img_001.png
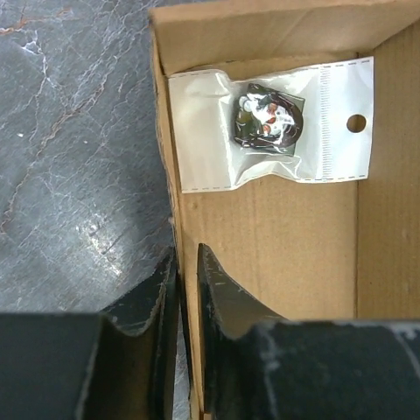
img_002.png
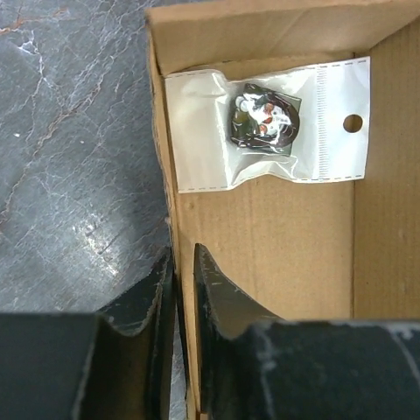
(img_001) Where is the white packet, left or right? right
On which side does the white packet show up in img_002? right
